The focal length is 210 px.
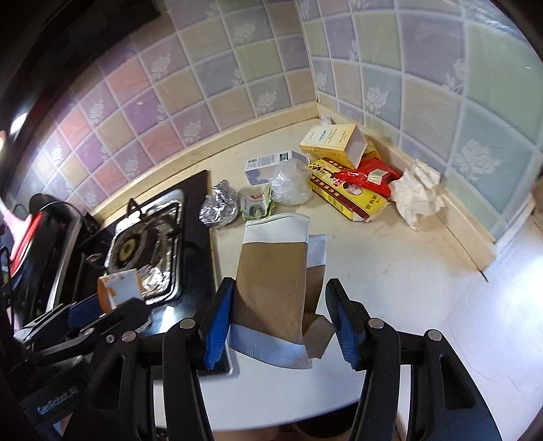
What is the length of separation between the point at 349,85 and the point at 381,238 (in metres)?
0.310

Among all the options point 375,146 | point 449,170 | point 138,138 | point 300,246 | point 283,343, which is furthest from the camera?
point 138,138

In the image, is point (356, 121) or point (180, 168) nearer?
point (356, 121)

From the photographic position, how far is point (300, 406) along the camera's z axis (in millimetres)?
173

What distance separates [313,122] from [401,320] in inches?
18.96

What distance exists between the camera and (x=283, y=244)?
0.380ft

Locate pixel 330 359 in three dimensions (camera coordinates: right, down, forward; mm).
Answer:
(58, 138, 198)

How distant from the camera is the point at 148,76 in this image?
1.044 ft

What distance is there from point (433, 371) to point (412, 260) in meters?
0.223

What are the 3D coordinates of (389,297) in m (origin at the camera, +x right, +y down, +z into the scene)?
(0.133, 0.076, 0.218)

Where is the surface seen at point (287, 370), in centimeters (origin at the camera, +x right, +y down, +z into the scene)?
(1.1, 15.3, 20.1)

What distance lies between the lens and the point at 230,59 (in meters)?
0.355

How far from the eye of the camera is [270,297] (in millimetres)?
103

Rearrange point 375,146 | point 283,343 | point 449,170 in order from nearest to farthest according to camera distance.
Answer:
1. point 283,343
2. point 449,170
3. point 375,146

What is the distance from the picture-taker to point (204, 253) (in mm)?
315

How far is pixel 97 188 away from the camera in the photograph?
1.533 ft

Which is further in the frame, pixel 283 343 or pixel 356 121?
pixel 356 121

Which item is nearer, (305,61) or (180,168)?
(305,61)

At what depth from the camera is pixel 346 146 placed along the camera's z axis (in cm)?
28.4

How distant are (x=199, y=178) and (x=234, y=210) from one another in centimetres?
19.0

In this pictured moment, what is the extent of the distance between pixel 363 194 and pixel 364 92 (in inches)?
8.17

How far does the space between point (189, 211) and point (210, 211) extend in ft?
0.259

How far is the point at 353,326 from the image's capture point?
7.6 cm
